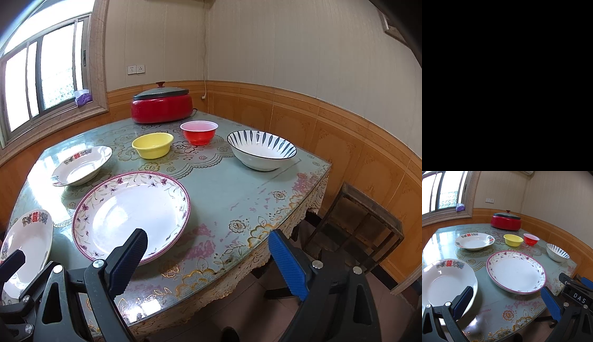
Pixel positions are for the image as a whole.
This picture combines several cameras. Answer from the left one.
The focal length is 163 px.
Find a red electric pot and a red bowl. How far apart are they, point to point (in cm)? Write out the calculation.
Red electric pot: at (162, 107), depth ≈ 64.8 cm
Red bowl: at (199, 132), depth ≈ 44.7 cm
Offset across the image ≈ 26.7 cm
Depth offset = 64.8 − 44.7 = 20.1 cm
Distance = √(offset across the image² + depth offset²) = √(26.7² + 20.1²) = 33.4 cm
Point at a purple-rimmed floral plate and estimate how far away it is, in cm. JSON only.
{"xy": [132, 213], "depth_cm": 25.4}
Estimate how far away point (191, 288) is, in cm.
16.8
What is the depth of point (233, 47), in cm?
115.8
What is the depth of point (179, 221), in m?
0.238
